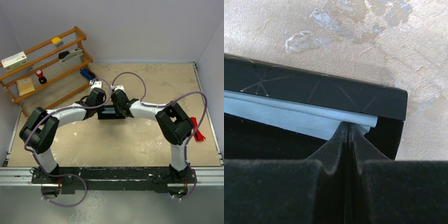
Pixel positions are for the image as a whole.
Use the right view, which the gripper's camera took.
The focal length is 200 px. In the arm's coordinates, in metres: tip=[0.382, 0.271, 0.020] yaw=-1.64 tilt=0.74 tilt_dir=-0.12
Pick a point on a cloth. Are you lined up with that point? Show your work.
Cloth: at (275, 111)
Where the gripper would land, going straight down: (347, 124)
Offset right in the picture ~ -0.054 m
Offset up in the picture ~ 0.011 m
Picture right, in the arm's axes = (cos(yaw), sin(yaw)) = (cos(-1.64), sin(-1.64)) = (-0.069, -0.998)
Picture up, in the arm's axes = (-sin(yaw), cos(yaw)) = (0.998, -0.069)
Move = offset right * picture right + offset up * picture up = -0.054 * (-0.069, -0.998) + 0.011 * (0.998, -0.069) = (0.015, 0.053) m
New position = tip + move = (0.382, 0.271) + (0.015, 0.053) = (0.397, 0.324) m
Length of the move = sqrt(0.015**2 + 0.053**2) = 0.055 m
Lined up (within 0.02 m)? 0.055 >= 0.02, so no
